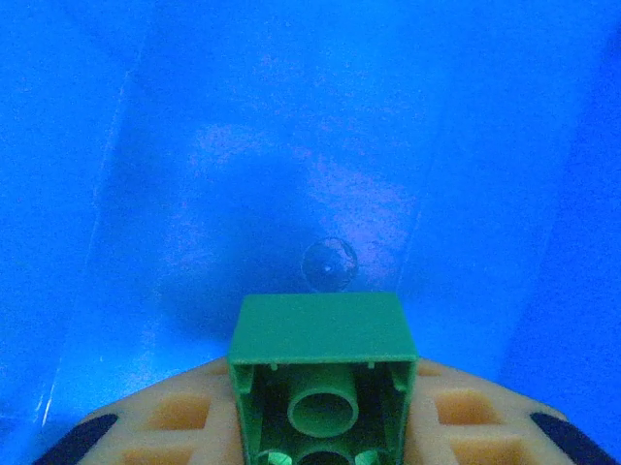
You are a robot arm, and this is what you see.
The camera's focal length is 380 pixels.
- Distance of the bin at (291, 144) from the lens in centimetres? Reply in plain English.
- From the viewpoint of this photo, the bin at (291, 144) is 10.3 centimeters away.
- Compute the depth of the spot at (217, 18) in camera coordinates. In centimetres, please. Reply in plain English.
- Measured from the camera, the spot at (217, 18) is 9.7 centimeters away.
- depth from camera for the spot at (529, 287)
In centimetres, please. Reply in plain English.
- Relative to the camera, the spot at (529, 287) sits at a depth of 11.6 centimeters.
